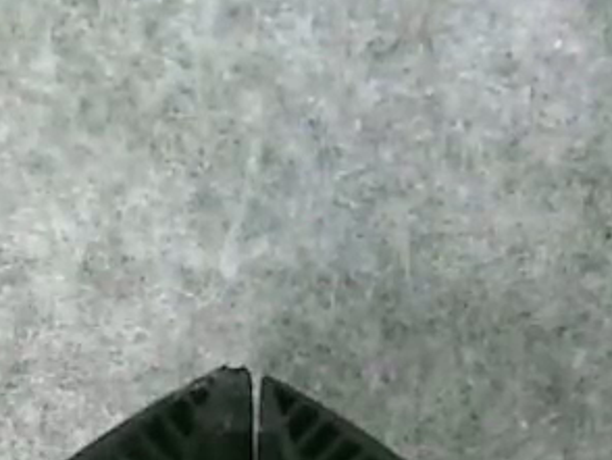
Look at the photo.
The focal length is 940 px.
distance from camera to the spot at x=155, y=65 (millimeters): 144
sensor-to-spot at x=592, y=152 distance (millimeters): 137
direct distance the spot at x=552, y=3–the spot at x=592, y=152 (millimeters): 23
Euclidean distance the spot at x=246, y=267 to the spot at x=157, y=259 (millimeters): 14
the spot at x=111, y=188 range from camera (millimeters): 143
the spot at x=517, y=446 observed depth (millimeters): 134
